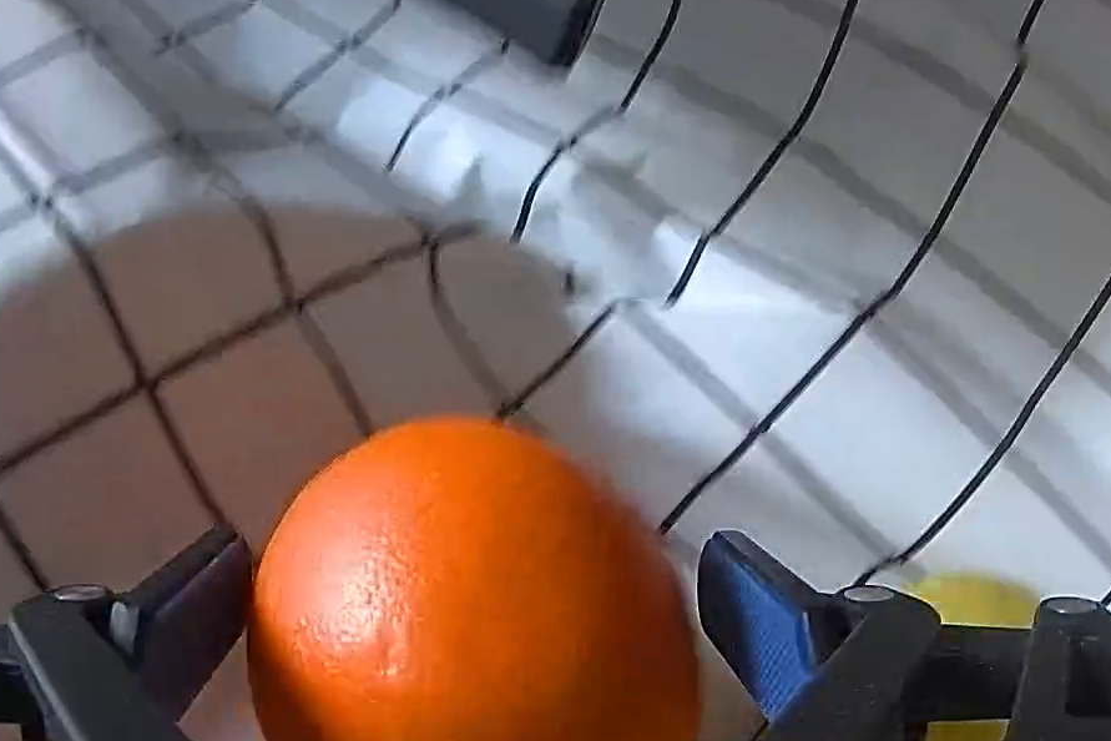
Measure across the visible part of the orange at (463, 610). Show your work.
Actual size ~ 5.3 cm
Endpoints: (248, 610), (686, 610)
Size in the image = 686 - 248 = 438 px
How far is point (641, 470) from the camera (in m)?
0.22
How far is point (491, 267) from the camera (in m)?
0.23
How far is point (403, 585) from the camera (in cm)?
9.9
